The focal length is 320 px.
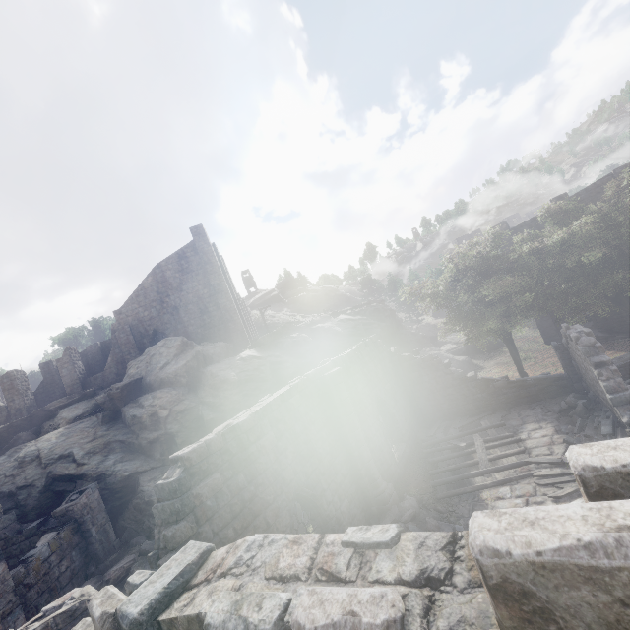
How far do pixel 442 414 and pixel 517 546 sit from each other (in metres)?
21.4

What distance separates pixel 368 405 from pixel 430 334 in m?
27.4

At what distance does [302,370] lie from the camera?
82.1 ft

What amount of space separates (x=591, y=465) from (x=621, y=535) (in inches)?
22.0

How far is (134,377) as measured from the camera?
2447 cm

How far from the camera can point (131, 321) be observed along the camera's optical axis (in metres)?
29.0

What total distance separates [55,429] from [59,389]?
36.6 ft

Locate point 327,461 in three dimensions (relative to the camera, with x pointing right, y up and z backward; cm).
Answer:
(44, -528, -1138)

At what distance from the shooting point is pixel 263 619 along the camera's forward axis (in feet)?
6.28

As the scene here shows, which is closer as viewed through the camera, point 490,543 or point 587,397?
point 490,543

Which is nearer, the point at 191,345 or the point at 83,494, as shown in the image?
the point at 83,494

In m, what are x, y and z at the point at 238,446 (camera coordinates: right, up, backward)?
(-2.05, -3.53, -8.47)

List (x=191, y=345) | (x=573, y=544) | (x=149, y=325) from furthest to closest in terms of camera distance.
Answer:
(x=149, y=325), (x=191, y=345), (x=573, y=544)

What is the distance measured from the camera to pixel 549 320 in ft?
97.7

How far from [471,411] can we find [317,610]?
20737mm

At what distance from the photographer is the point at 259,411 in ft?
31.2

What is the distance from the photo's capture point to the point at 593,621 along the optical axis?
41.4 inches

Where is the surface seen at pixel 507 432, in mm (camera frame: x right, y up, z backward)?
(9785, -5981, -16016)

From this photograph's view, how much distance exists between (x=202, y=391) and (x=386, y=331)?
18557 millimetres

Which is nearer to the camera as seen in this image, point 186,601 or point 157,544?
point 186,601

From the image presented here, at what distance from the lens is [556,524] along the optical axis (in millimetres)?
1151

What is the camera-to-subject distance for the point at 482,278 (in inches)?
859

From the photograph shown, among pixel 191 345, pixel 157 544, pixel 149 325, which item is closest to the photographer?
pixel 157 544
